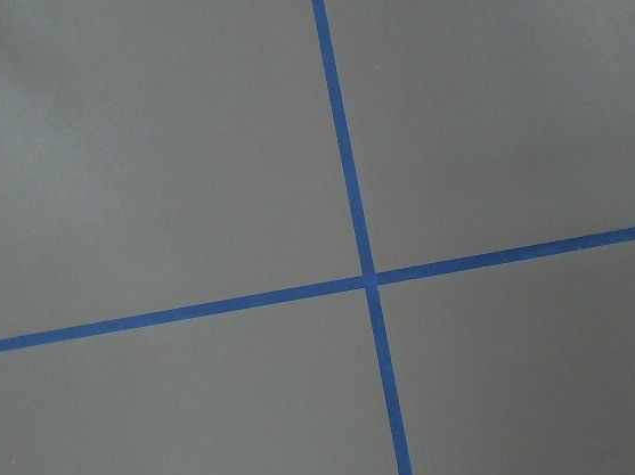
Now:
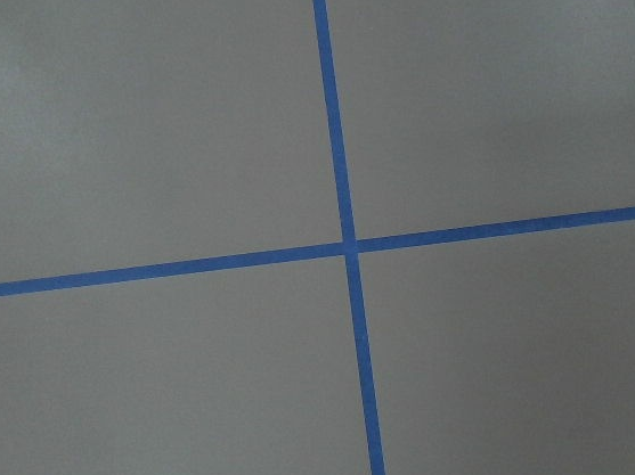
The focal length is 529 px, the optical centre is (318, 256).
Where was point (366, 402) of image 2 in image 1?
[394, 431]
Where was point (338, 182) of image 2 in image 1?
[354, 218]
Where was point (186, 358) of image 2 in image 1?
[219, 394]
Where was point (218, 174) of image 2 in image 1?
[240, 218]
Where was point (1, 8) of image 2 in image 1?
[35, 76]
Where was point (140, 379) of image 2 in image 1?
[178, 417]
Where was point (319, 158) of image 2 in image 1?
[335, 196]
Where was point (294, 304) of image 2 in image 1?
[319, 338]
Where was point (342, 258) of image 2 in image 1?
[363, 291]
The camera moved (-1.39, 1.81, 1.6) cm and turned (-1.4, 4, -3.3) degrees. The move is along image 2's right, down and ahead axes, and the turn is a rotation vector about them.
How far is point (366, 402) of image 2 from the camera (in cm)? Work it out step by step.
Match in image 1: (394, 431)
Lens distortion: small
Corrected for the turn = (394, 431) rotated by (1.4, -4, 3.3) degrees = (347, 419)
Parallax in x = 347 − 366 = -19 px
Pixels from centre = 347 − 318 = 29 px
Depth = (focal length × move right − pixels from centre × move ahead) / parallax = (529 × (-1.39) − 29 × 1.6) / (-19) = (-735.31 − 46.4) / (-19) = -781.71 / (-19) = 41.1 cm
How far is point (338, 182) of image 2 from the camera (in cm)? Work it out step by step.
Match in image 1: (354, 218)
Lens distortion: small
Corrected for the turn = (354, 218) rotated by (1.4, -4, 3.3) degrees = (320, 206)
Parallax in y = 206 − 182 = 24 px
Pixels from centre = 206 − 256 = -50 px
Depth = (focal length × move down − pixels from centre × move ahead) / parallax = (529 × 1.81 − (-50) × 1.6) / 24 = (957.49 − (-80)) / 24 = 1037.49 / 24 = 43.2 cm
